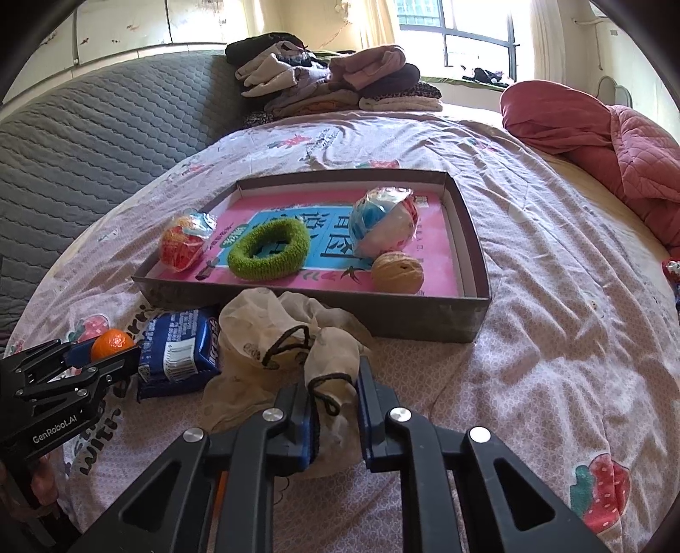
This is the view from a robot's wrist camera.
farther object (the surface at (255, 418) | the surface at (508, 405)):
surface at (508, 405)
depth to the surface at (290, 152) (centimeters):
48.7
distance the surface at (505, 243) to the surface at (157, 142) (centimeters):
107.8
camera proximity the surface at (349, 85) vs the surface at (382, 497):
surface at (382, 497)
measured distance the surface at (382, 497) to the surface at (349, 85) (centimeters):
133.6
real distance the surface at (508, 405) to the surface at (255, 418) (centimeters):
12.6
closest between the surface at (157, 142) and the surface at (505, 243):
surface at (505, 243)
